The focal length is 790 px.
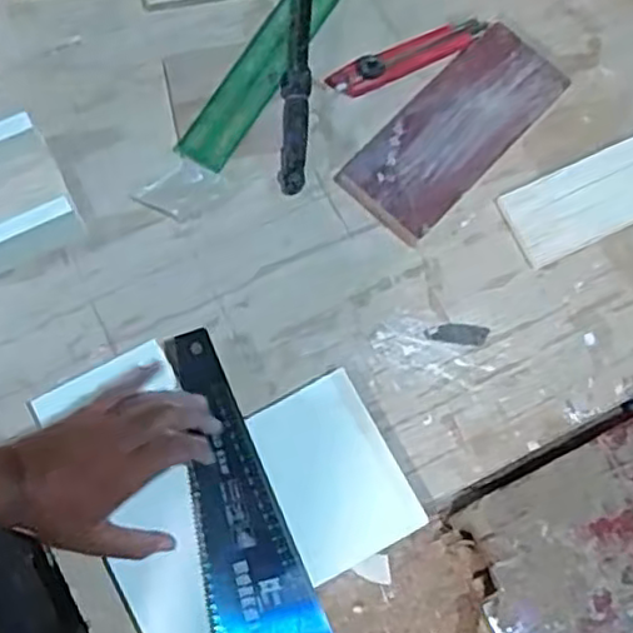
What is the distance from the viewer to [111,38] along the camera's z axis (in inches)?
29.91

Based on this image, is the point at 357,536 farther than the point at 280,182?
No

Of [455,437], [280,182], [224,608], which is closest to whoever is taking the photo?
[224,608]

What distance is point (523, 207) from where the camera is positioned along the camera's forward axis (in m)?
0.711

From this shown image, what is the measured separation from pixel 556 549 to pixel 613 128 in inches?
27.87

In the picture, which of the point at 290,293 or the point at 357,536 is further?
the point at 290,293

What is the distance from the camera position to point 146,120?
741 millimetres

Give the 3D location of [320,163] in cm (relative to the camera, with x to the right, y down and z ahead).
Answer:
(0.4, -13.6, 72.5)

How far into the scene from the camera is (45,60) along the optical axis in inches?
29.79

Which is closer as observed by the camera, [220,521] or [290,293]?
[220,521]

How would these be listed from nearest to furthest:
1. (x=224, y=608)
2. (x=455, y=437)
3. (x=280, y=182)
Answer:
(x=224, y=608) → (x=455, y=437) → (x=280, y=182)

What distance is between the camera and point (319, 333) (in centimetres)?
68.1

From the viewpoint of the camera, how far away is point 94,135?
0.737 metres

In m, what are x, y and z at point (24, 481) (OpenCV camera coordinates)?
(-0.196, 0.111, 0.521)

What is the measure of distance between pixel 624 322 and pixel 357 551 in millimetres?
308

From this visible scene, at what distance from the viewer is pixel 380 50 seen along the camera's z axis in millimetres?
772

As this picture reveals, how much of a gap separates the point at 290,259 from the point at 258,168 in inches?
3.58

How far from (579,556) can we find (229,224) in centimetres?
81.4

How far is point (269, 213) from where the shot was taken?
2.344 ft

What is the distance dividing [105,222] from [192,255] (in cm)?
8.2

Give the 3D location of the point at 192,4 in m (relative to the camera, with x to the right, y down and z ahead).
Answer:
(-0.116, -0.289, 0.771)

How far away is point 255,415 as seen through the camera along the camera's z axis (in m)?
0.643

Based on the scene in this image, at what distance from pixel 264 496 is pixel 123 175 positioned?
0.315 metres
